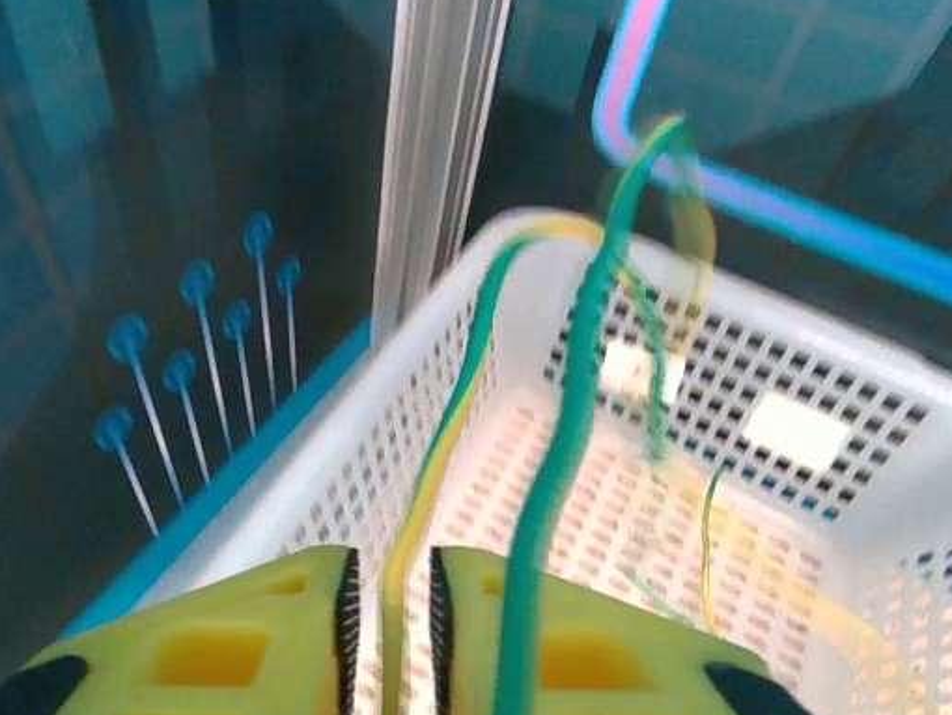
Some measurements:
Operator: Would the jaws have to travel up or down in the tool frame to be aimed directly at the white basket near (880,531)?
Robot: down
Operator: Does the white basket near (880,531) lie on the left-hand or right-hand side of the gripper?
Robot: right
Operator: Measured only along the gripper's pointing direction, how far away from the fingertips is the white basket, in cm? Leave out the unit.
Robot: 19.4
